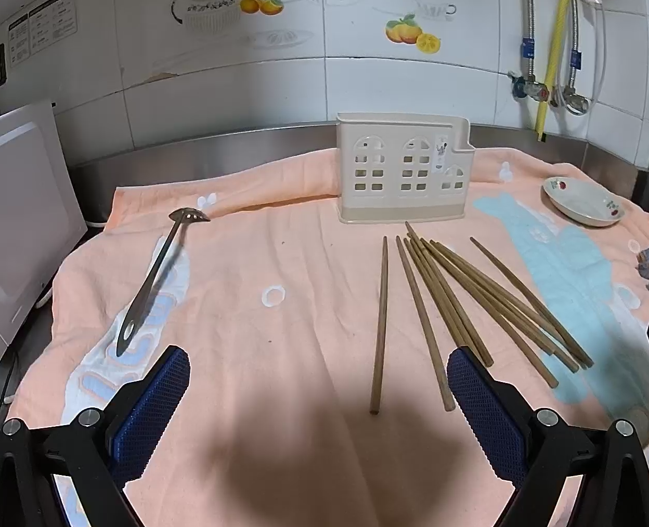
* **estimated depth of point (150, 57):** 36.5cm
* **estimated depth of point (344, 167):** 39.4cm
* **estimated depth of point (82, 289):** 28.4cm
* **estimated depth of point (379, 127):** 35.7cm
